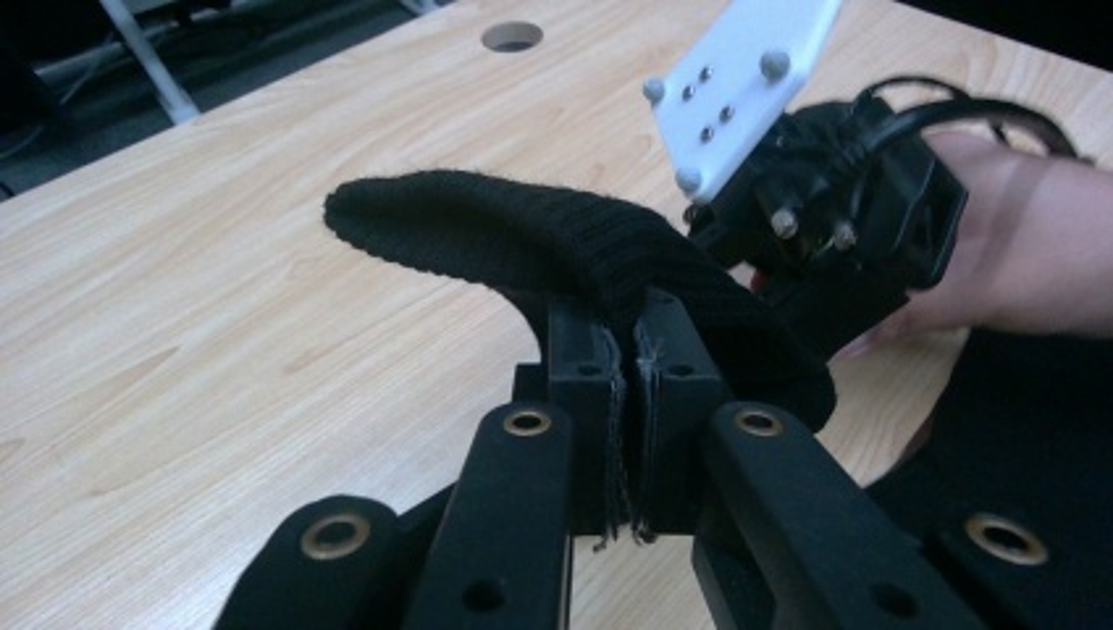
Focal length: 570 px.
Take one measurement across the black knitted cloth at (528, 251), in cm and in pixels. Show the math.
Real span ≈ 12.1 cm
Edge pixels: (339, 188), (797, 341)
Apparent span = √((797 - 339)² + (341 - 188)²) = 483 px
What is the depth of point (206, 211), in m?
0.350
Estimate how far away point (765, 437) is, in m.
0.070
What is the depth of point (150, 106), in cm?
143.4
